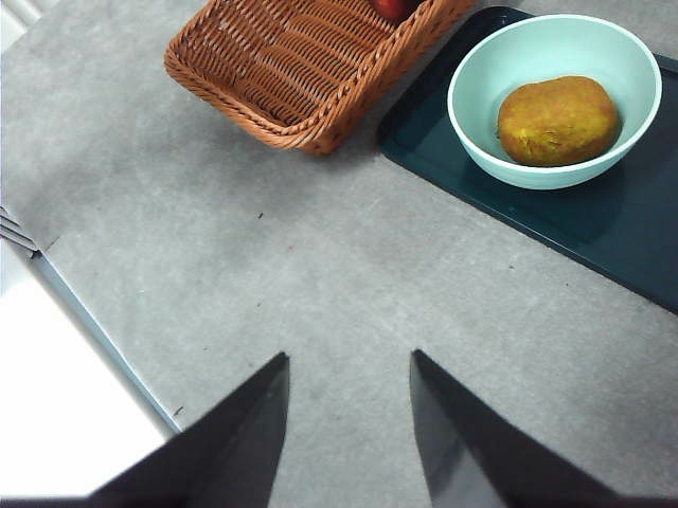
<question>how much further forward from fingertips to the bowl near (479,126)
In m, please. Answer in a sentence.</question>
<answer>The along-axis distance from the fingertips to the bowl near (479,126) works out to 0.237 m.</answer>
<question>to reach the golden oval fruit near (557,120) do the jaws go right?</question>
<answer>yes</answer>
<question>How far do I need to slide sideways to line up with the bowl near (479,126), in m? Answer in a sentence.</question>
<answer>The lateral offset of the bowl near (479,126) from the gripper fingertips is 0.091 m to the right.</answer>
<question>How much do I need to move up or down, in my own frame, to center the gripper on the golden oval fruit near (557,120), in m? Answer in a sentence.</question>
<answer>From the hand camera's perspective, the golden oval fruit near (557,120) is offset from the gripper centerline by 0.042 m up.</answer>
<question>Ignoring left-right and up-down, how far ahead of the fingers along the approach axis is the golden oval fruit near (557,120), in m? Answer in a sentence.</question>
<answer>The gripper's remaining advance to be level with the golden oval fruit near (557,120) is 0.197 m.</answer>
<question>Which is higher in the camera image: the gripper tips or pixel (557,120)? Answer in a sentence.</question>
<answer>Pixel (557,120) is higher in the camera image.</answer>
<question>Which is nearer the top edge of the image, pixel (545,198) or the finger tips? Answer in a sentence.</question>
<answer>Pixel (545,198) is nearer the top of the image than the finger tips.</answer>
